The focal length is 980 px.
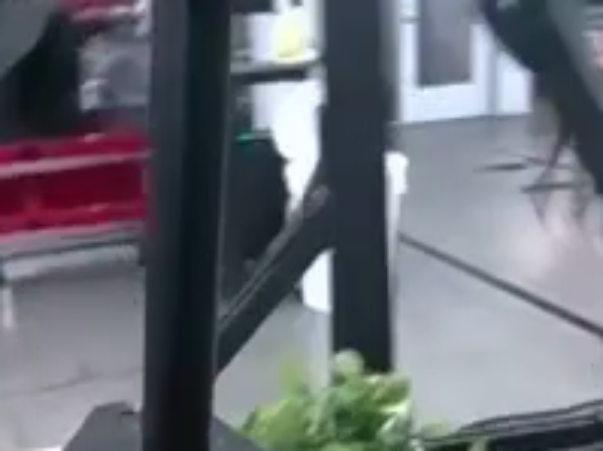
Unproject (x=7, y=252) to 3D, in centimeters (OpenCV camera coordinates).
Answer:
(-125.5, 11.2, 405.9)

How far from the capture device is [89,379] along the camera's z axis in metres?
3.145

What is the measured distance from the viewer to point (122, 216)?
14.470 feet

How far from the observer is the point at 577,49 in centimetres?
78.8

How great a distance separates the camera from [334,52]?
65.7 cm

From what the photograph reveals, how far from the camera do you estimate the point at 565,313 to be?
3792mm

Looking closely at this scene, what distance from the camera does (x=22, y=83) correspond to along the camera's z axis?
1.227 ft

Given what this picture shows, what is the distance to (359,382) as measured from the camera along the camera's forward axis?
57.2cm

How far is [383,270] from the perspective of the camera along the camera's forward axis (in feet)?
2.248

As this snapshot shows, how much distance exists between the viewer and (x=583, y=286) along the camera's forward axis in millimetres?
4049

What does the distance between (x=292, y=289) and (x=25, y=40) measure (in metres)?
0.352

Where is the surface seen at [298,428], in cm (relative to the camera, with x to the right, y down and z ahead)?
(-0.3, 11.1, 54.4)

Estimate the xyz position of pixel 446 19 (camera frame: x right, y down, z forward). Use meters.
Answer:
(0.661, -0.992, 5.109)
